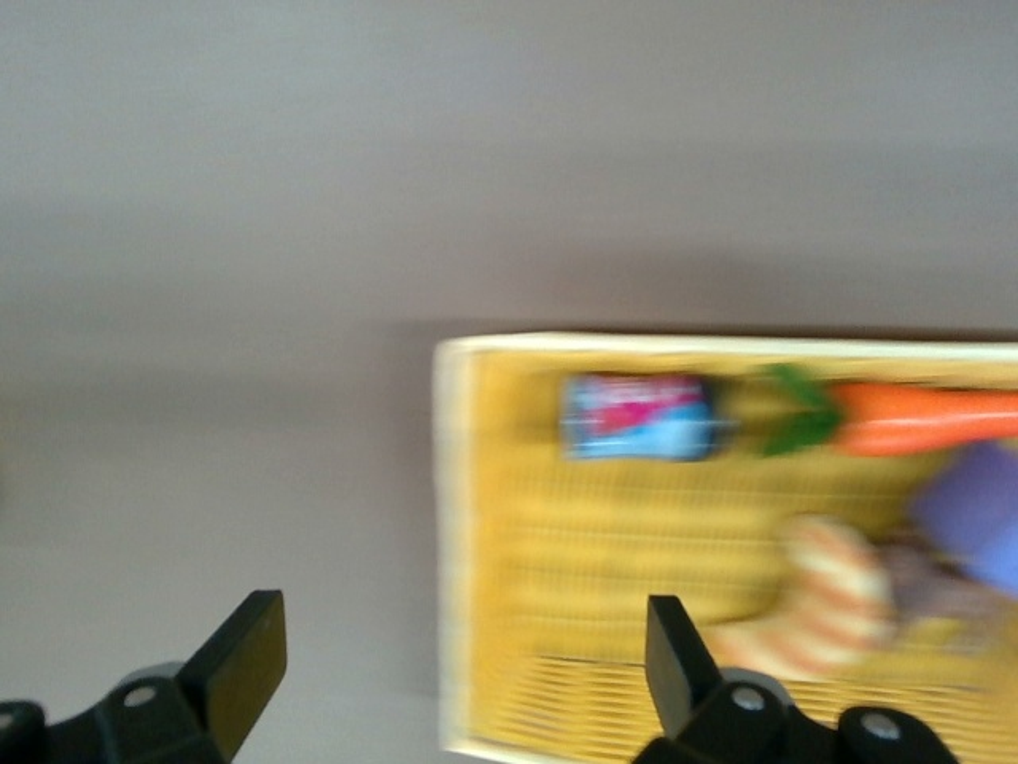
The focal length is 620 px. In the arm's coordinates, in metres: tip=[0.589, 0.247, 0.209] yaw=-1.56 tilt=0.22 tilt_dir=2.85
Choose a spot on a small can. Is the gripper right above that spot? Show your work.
Small can: at (616, 414)
Where the gripper would land: (509, 393)
Error right in the picture ≈ 0.055 m
Error up in the picture ≈ -0.006 m
Picture right, in the arm's axes = (cos(yaw), sin(yaw)) = (cos(-1.56), sin(-1.56)) = (0.011, -1.000)
Picture up, in the arm's axes = (-sin(yaw), cos(yaw)) = (1.000, 0.011)
Move = error right × picture right + error up × picture up = 0.055 × (0.011, -1.000) + (-0.006) × (1.000, 0.011) = (-0.005, -0.055) m
New position = tip + move = (0.589, 0.247) + (-0.005, -0.055) = (0.584, 0.192) m
Length of the move = √((-0.005)² + (-0.055)²) = 0.055 m
Lined up (within 0.02 m)? 0.055 ≥ 0.02, so no
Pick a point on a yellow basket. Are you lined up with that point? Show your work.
Yellow basket: at (560, 545)
Where the gripper would land: (509, 393)
Error right in the picture ≈ 0.029 m
Error up in the picture ≈ -0.114 m
Picture right, in the arm's axes = (cos(yaw), sin(yaw)) = (cos(-1.56), sin(-1.56)) = (0.011, -1.000)
Picture up, in the arm's axes = (-sin(yaw), cos(yaw)) = (1.000, 0.011)
Move = error right × picture right + error up × picture up = 0.029 × (0.011, -1.000) + (-0.114) × (1.000, 0.011) = (-0.114, -0.030) m
New position = tip + move = (0.589, 0.247) + (-0.114, -0.030) = (0.475, 0.217) m
Length of the move = √((-0.114)² + (-0.030)²) = 0.118 m
Lined up (within 0.02 m)? 0.118 ≥ 0.02, so no
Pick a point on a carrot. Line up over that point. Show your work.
Carrot: at (893, 420)
Where the gripper would land: (509, 393)
Error right in the picture ≈ 0.200 m
Error up in the picture ≈ -0.012 m
Picture right, in the arm's axes = (cos(yaw), sin(yaw)) = (cos(-1.56), sin(-1.56)) = (0.011, -1.000)
Picture up, in the arm's axes = (-sin(yaw), cos(yaw)) = (1.000, 0.011)
Move = error right × picture right + error up × picture up = 0.200 × (0.011, -1.000) + (-0.012) × (1.000, 0.011) = (-0.010, -0.200) m
New position = tip + move = (0.589, 0.247) + (-0.010, -0.200) = (0.579, 0.047) m
Length of the move = √((-0.010)² + (-0.200)²) = 0.200 m
Lined up before the move (within 0.02 m)? 0.200 ≥ 0.02, so no
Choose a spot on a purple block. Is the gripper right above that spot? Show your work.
Purple block: at (966, 510)
Where the gripper would land: (509, 393)
Error right in the picture ≈ 0.255 m
Error up in the picture ≈ -0.071 m
Picture right, in the arm's axes = (cos(yaw), sin(yaw)) = (cos(-1.56), sin(-1.56)) = (0.011, -1.000)
Picture up, in the arm's axes = (-sin(yaw), cos(yaw)) = (1.000, 0.011)
Move = error right × picture right + error up × picture up = 0.255 × (0.011, -1.000) + (-0.071) × (1.000, 0.011) = (-0.068, -0.256) m
New position = tip + move = (0.589, 0.247) + (-0.068, -0.256) = (0.521, -0.009) m
Length of the move = √((-0.068)² + (-0.256)²) = 0.265 m
Lined up (within 0.02 m)? 0.265 ≥ 0.02, so no
